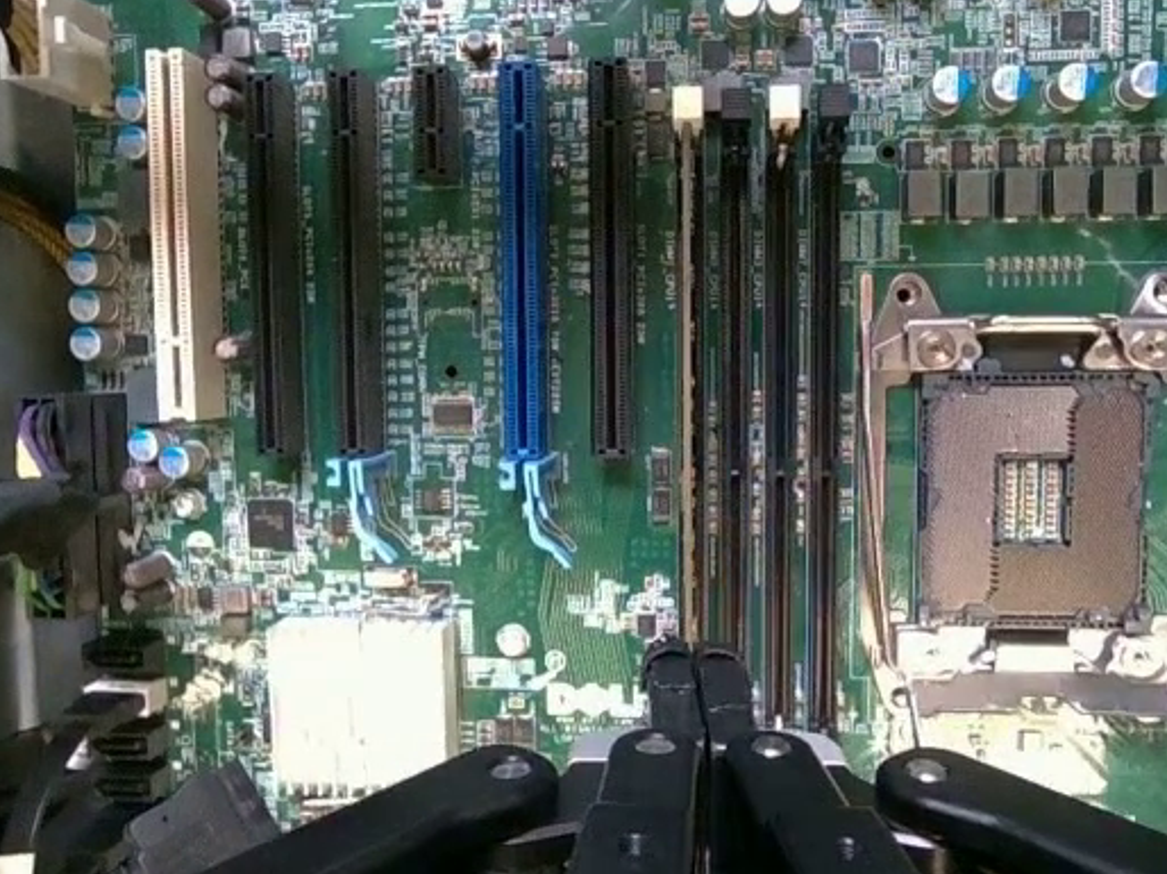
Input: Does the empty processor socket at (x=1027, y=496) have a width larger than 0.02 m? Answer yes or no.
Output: yes
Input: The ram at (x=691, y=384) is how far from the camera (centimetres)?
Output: 20.9
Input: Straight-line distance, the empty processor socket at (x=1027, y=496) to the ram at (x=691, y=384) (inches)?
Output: 3.2
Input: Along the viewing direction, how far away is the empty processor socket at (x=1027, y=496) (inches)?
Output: 8.0
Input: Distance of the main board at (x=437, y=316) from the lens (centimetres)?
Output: 21.7
